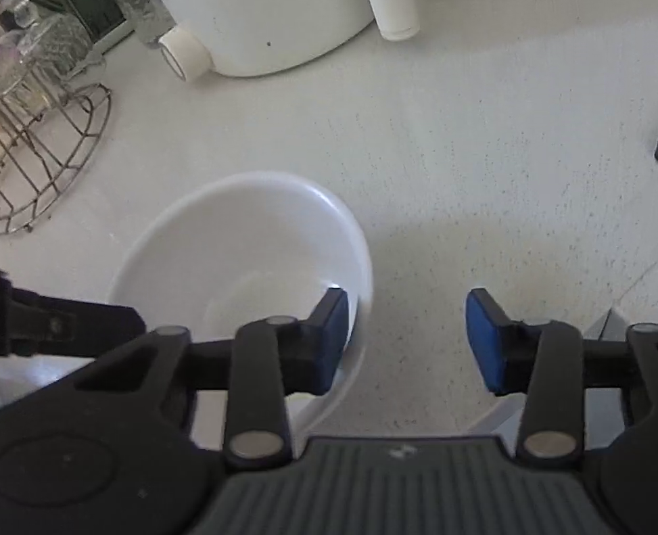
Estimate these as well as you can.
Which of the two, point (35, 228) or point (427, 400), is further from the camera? point (35, 228)
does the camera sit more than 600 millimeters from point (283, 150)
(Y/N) N
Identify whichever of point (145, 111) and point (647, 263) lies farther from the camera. point (145, 111)
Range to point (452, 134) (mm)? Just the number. 237
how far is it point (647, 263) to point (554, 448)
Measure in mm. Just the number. 152
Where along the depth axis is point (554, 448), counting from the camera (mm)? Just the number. 56
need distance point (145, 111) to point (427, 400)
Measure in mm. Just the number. 300
